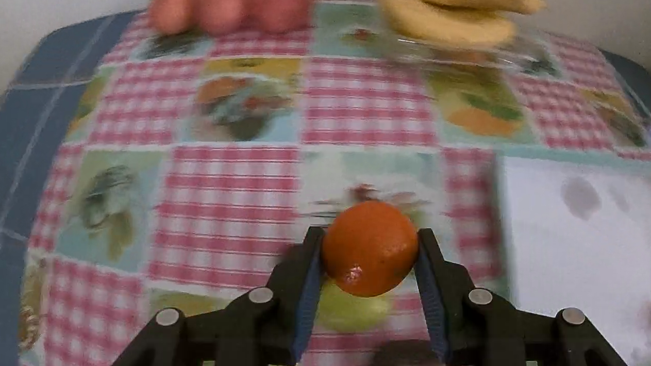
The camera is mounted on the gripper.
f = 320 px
- What's the depth of the orange located at (x=370, y=244) in this frame? [inches] Round it.
- 4 inches
- In this image, is the orange located at (x=370, y=244) narrower than 2 inches?
- yep
